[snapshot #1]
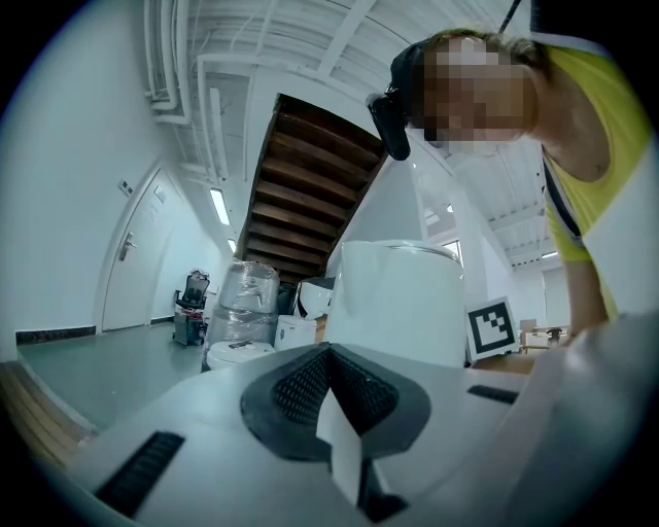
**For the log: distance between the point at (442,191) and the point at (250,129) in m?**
2.44

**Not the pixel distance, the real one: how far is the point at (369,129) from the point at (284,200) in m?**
1.20

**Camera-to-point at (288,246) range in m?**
2.30

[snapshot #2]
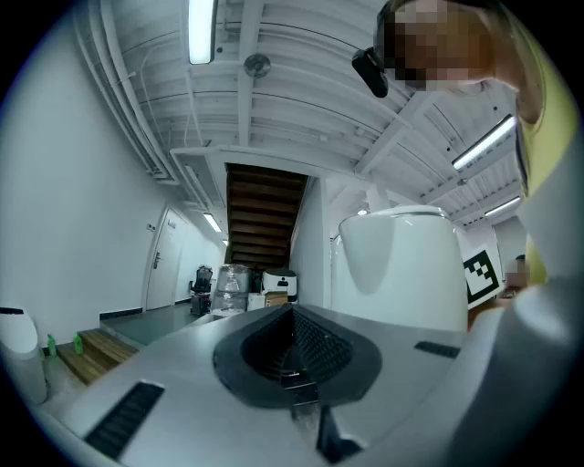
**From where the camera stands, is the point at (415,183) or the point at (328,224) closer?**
point at (328,224)

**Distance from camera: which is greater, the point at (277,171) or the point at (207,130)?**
point at (277,171)

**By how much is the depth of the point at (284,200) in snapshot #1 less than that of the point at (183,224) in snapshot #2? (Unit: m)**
1.19

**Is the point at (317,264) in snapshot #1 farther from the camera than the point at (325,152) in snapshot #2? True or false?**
True

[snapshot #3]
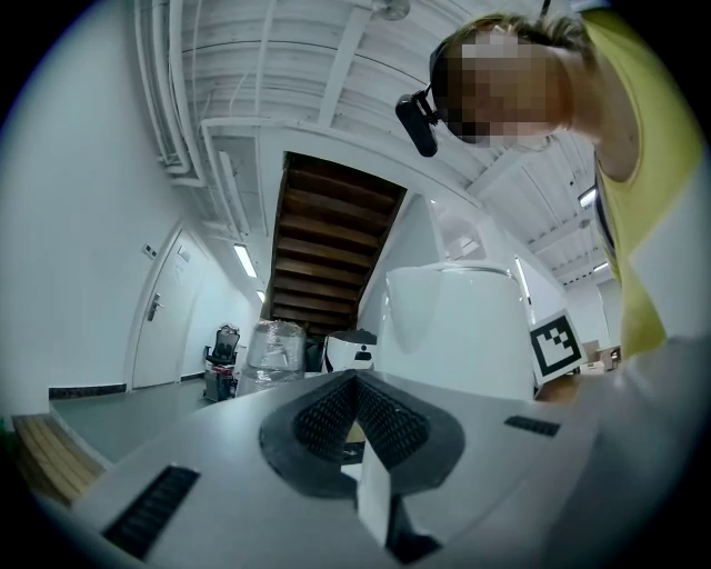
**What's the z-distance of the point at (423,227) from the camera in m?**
1.49

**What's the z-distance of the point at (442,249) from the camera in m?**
1.31

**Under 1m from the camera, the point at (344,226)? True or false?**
False

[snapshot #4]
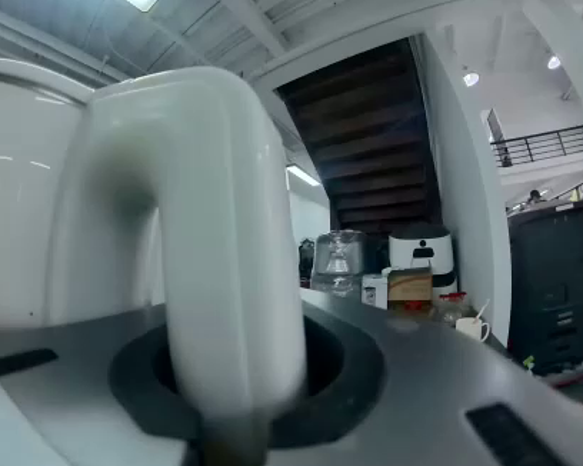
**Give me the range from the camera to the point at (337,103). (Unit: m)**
1.91

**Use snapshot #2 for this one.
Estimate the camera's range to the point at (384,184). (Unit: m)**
1.99

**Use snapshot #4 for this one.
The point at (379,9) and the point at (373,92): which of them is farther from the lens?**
point at (373,92)

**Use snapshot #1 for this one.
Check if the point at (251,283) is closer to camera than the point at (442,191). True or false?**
True

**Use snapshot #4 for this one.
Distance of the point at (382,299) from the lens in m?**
1.63

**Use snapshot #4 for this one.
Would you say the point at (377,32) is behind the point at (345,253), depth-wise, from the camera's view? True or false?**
False

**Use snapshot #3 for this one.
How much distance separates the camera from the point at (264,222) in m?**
2.05

